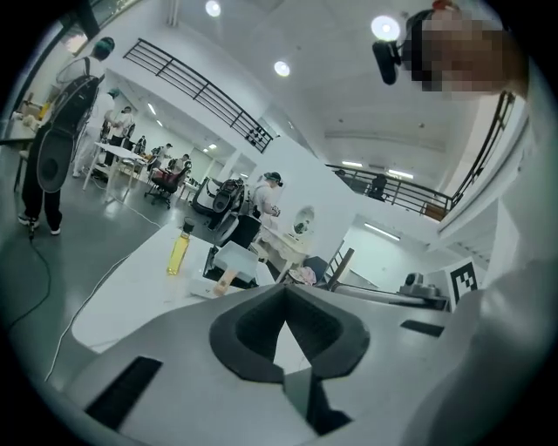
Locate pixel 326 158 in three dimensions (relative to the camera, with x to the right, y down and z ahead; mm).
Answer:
(2463, -3504, 6591)

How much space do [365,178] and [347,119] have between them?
8.907 feet

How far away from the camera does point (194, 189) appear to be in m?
3.90

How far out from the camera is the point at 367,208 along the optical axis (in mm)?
3711

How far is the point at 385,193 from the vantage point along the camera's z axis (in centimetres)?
336.0

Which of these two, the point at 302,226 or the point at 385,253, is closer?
the point at 302,226

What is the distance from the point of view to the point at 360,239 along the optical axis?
13.415 ft

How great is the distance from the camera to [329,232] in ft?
7.63

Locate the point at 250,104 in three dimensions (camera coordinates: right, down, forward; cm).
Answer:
(-110.6, -424.0, 372.0)

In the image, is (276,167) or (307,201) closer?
(307,201)

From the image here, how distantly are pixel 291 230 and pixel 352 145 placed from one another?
5497 millimetres

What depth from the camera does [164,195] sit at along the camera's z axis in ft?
8.60

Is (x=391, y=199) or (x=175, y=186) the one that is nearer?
(x=175, y=186)

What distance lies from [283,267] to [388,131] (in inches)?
238.36

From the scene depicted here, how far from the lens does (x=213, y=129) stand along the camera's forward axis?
3.41 metres

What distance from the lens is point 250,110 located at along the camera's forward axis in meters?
3.83

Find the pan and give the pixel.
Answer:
(237,260)

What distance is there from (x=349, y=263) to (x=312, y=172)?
3090mm
